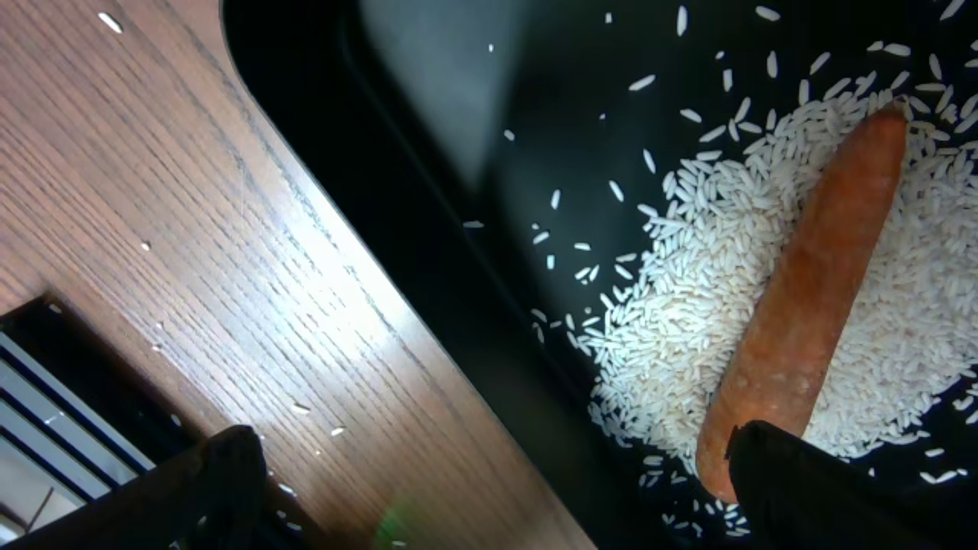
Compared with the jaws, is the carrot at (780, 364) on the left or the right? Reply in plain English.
To center on the carrot at (780, 364), the arm must translate right.
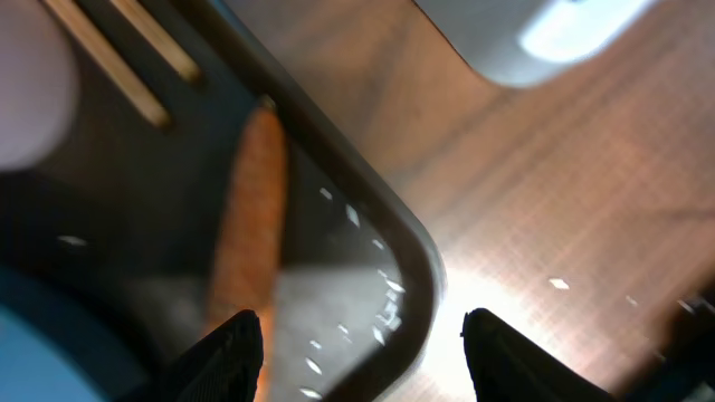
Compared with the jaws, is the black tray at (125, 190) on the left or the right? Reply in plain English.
To center on the black tray at (125, 190), the arm must translate left.
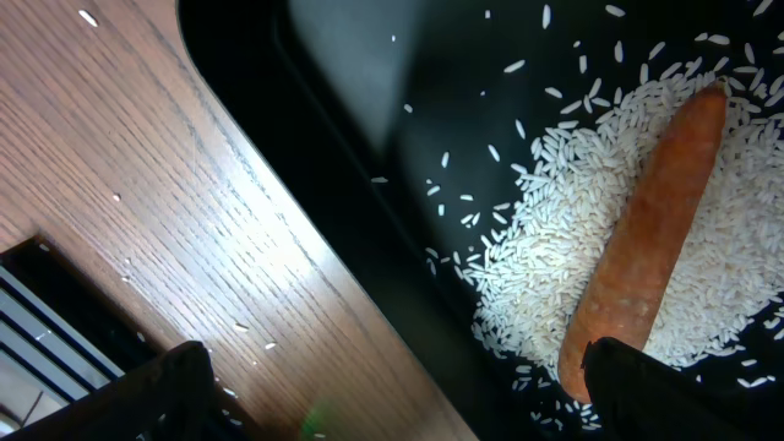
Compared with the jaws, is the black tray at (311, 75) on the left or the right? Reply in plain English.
To center on the black tray at (311, 75), the arm must translate left.
